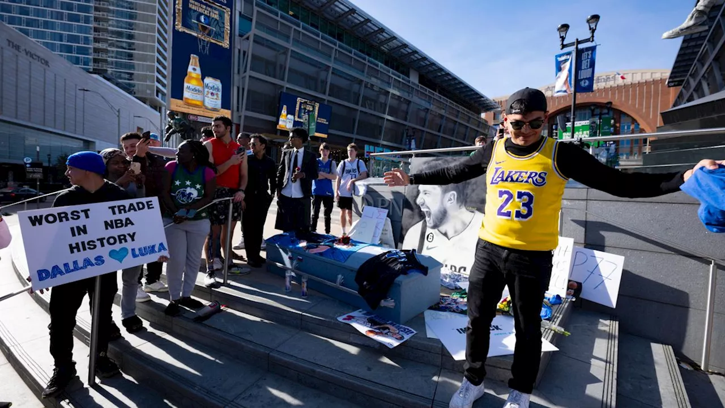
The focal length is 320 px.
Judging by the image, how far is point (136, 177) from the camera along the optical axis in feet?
11.5

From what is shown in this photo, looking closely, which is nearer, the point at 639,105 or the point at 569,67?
the point at 569,67

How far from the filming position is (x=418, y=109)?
4419cm

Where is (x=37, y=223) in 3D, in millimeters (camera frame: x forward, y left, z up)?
(2377, 2396, -144)

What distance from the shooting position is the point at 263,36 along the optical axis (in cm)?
2697

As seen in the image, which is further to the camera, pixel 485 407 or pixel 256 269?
pixel 256 269

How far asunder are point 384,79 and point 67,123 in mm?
43402

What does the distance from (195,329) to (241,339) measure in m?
0.61

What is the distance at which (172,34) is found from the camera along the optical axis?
2198 cm

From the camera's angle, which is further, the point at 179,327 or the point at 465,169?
the point at 179,327

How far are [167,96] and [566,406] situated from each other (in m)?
26.5

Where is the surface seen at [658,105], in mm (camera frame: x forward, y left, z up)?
(46750, -42853, 14312)

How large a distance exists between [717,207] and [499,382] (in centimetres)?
188

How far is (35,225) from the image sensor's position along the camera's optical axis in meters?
2.37

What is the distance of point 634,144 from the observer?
561 centimetres

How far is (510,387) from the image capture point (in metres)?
2.15

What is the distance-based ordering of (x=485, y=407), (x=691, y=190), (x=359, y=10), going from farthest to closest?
(x=359, y=10), (x=485, y=407), (x=691, y=190)

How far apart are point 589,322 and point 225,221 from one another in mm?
4684

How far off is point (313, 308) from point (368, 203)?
11.1 ft

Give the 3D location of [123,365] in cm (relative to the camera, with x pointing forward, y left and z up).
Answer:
(313, 232, -157)

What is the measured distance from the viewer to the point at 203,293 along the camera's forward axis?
4.15 m

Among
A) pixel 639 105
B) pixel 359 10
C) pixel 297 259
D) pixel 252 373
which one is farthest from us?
pixel 639 105

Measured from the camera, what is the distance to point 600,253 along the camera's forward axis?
161 inches
